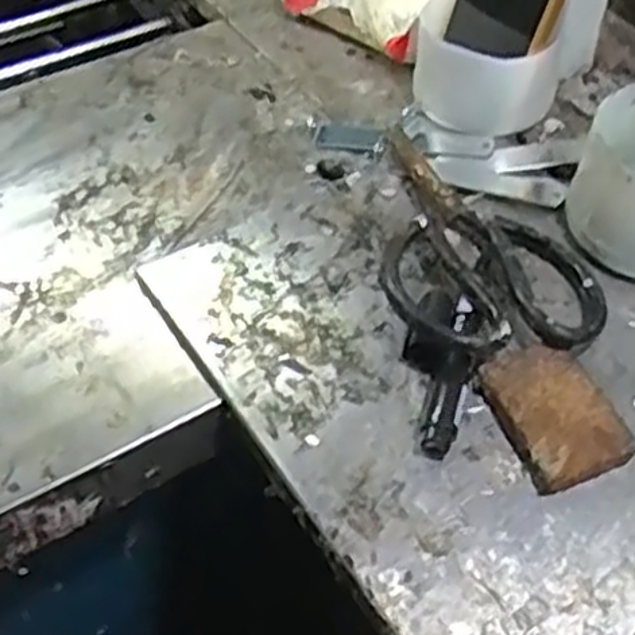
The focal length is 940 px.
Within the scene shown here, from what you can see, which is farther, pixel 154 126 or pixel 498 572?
pixel 154 126

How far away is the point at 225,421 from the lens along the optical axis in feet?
1.500

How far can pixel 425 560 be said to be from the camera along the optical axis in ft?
1.286

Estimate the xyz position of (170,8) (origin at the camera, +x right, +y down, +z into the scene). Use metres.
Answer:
(-0.116, -0.245, 0.763)

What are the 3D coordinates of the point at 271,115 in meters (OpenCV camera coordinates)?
(-0.029, -0.128, 0.602)

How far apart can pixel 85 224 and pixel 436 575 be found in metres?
0.284

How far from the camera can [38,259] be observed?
0.519m

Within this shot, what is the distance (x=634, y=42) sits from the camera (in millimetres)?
652

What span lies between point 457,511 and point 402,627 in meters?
0.058

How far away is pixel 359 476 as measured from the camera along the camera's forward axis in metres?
0.417

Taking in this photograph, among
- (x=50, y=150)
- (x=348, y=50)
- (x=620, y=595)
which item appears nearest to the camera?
(x=620, y=595)

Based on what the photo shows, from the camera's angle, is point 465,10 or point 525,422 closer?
point 525,422

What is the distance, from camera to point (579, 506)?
40.6 centimetres

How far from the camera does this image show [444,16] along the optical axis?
58.4 cm

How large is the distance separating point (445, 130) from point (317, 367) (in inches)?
7.84

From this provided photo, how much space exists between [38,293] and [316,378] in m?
0.159

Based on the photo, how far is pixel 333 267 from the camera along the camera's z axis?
0.500 metres

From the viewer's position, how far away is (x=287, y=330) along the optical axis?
1.557 ft

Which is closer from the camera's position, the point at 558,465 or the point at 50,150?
the point at 558,465

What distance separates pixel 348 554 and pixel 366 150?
10.66 inches

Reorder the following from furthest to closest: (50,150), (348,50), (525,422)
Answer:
(348,50)
(50,150)
(525,422)

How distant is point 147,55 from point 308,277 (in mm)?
246

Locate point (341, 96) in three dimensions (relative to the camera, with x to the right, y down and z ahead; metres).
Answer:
(0.016, -0.143, 0.613)
